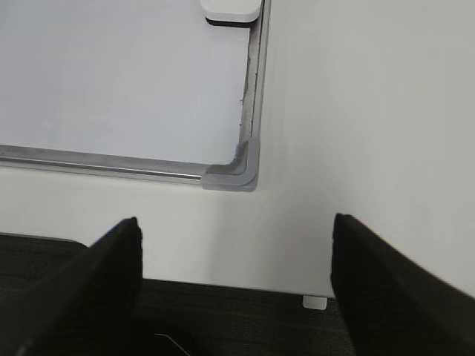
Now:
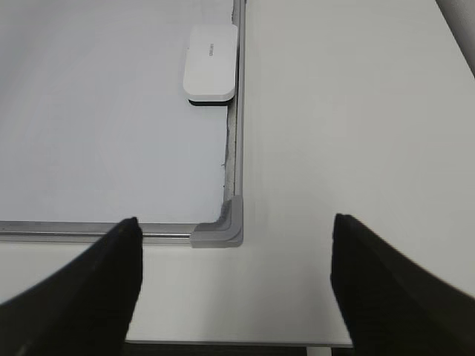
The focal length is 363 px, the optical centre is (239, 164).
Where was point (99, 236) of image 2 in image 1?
[105, 170]
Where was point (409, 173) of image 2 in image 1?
[448, 125]
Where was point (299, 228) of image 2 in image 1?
[318, 177]
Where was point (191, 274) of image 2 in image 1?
[200, 217]
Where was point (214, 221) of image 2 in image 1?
[228, 163]
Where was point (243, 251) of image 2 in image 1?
[256, 196]
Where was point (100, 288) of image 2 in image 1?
on the gripper
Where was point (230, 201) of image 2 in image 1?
[246, 142]
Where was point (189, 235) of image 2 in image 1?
[200, 177]
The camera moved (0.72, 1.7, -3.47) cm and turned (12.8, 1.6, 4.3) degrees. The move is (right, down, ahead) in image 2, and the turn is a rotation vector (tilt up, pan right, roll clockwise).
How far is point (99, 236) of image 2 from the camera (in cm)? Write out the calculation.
Match in image 1: (105, 170)
Lens distortion: small
With the camera's turn undone = (105, 170) rotated by (-12.8, -1.6, -4.3) degrees = (93, 264)
Shift in y = 264 - 236 = 28 px
Pixels from centre = 264 - 164 = 100 px
Depth = (focal length × move down - pixels from centre × move ahead) / shift = (363 × 1.7 - 100 × (-3.47)) / 28 = (617.1 - (-347)) / 28 = 964.1 / 28 = 34.4 cm
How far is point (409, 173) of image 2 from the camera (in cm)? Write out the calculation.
Match in image 1: (448, 125)
Lens distortion: small
With the camera's turn undone = (448, 125) rotated by (-12.8, -1.6, -4.3) degrees = (434, 191)
Shift in x = 434 - 409 = 25 px
Pixels from centre = 434 - 239 = 195 px
Depth = (focal length × move right - pixels from centre × move ahead) / shift = (363 × 0.72 - 195 × (-3.47)) / 25 = (261.36 - (-676.65)) / 25 = 938.01 / 25 = 37.5 cm
